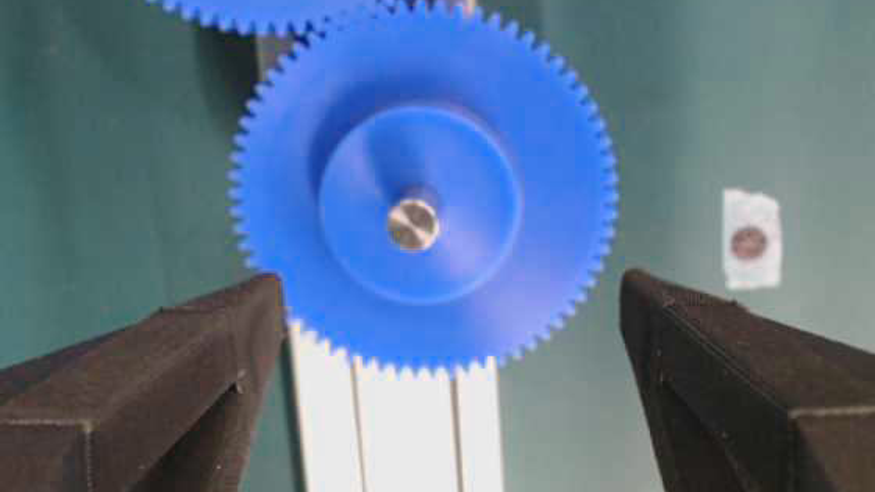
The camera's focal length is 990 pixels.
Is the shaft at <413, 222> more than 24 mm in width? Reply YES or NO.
NO
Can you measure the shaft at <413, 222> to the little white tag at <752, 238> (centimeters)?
That's roughly 13.2 cm.
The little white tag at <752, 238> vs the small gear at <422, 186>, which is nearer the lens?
It looks like the small gear is nearer.
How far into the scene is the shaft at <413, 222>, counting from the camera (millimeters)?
Its depth is about 233 mm.
